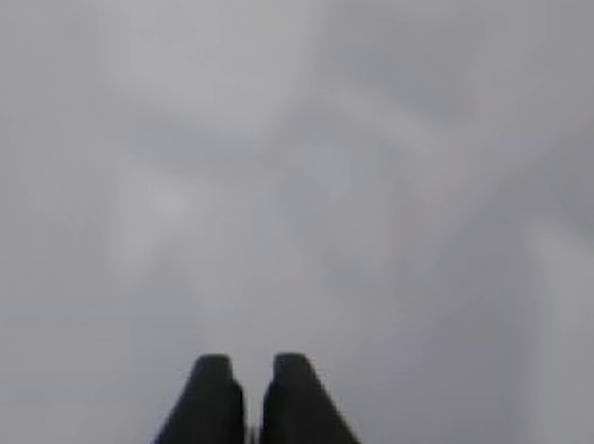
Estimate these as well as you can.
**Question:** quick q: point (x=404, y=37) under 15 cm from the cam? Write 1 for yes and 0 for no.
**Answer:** 0

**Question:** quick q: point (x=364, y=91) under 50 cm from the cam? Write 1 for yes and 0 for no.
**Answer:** 1

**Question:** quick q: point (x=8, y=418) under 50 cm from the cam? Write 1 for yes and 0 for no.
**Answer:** 1

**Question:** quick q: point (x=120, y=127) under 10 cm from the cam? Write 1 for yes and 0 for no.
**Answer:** 0

